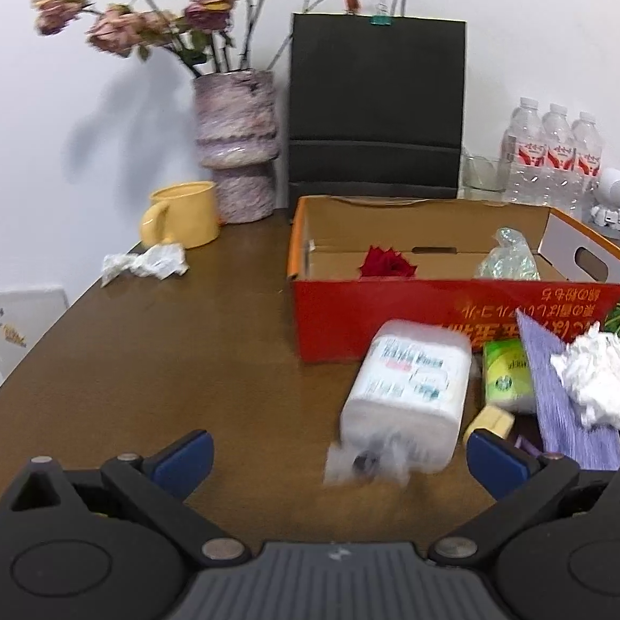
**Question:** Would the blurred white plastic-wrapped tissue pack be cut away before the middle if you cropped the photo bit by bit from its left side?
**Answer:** No.

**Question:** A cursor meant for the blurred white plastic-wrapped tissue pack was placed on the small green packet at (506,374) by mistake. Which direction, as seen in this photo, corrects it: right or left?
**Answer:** Left.

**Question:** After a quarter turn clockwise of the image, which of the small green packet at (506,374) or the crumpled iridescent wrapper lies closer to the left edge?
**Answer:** The small green packet.

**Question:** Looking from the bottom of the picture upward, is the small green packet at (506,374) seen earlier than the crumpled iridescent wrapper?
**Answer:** Yes.

